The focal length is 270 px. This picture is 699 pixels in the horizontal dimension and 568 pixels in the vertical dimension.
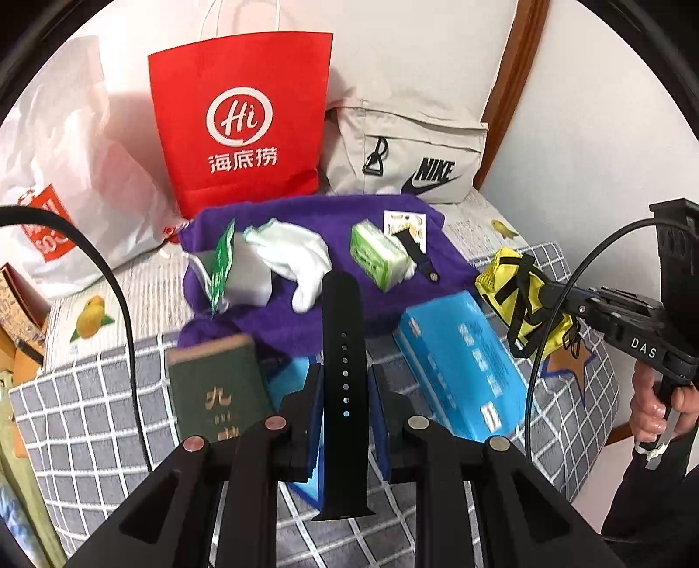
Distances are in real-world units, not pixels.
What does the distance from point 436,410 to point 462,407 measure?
0.139 ft

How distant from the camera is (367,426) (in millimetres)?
108

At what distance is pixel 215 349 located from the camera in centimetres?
19.5

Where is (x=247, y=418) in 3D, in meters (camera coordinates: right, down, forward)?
(-0.070, 0.082, 0.171)

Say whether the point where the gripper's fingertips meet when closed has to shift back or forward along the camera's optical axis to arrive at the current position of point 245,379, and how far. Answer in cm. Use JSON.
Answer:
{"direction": "forward", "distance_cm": 5.7}

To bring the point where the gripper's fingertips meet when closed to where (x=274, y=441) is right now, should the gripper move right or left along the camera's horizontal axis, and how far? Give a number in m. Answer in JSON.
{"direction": "left", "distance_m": 0.021}

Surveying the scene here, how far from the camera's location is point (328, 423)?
0.107 m

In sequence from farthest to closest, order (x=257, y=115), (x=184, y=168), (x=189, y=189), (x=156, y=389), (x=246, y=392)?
1. (x=189, y=189)
2. (x=184, y=168)
3. (x=257, y=115)
4. (x=156, y=389)
5. (x=246, y=392)

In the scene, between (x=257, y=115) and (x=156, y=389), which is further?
(x=257, y=115)

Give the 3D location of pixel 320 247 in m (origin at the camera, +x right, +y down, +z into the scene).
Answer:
(-0.025, -0.059, 0.279)

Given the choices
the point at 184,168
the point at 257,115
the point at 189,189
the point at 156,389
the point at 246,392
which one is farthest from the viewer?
the point at 189,189

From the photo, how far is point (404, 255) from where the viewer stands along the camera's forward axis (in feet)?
0.946

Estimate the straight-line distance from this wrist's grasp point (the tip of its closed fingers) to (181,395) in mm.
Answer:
135

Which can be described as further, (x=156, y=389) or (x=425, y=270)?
(x=425, y=270)

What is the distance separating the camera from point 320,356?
26.5 cm

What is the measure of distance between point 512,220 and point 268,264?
686 millimetres

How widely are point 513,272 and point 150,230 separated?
1.397 ft

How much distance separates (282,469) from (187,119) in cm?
37.0

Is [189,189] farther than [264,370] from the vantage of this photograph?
Yes

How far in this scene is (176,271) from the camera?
0.304 metres

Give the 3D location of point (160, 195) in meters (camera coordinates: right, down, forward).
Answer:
(-0.271, -0.160, 0.303)

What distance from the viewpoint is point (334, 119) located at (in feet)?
1.169

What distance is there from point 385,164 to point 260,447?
1.340ft

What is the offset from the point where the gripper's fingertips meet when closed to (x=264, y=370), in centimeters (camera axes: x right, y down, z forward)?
(-7.9, 3.1, 12.3)

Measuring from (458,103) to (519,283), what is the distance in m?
0.576

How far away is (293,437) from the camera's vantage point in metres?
0.075

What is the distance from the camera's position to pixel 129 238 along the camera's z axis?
0.260m
